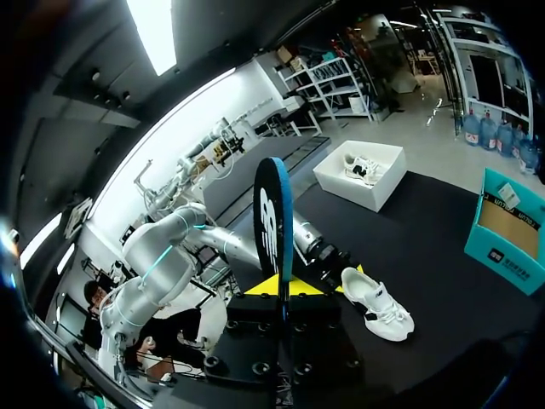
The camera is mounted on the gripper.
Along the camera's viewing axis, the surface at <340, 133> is 3.26 m out.
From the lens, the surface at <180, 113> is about 3.53 m away.
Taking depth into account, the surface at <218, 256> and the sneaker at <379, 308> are 1.88 m apart.
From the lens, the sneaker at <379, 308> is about 0.37 m away.
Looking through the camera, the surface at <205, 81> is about 3.38 m away.
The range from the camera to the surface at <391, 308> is 0.35 m.
